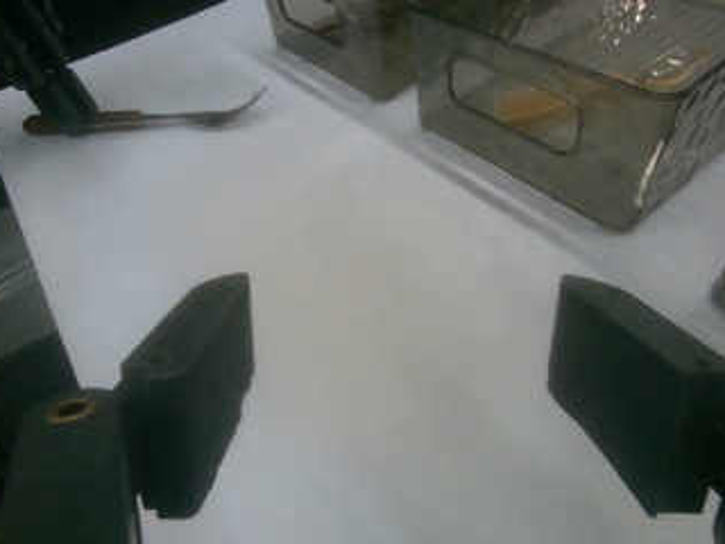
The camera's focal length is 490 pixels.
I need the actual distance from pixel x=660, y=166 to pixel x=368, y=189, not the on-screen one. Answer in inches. 5.8 inches.
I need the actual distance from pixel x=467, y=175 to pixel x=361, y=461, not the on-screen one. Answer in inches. 6.8 inches.
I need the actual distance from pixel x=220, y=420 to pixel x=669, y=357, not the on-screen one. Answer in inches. 2.7 inches.
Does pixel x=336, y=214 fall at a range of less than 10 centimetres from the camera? No.
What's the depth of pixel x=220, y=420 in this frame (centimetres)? 8.0 centimetres.
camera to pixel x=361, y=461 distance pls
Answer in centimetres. 19.1 centimetres.
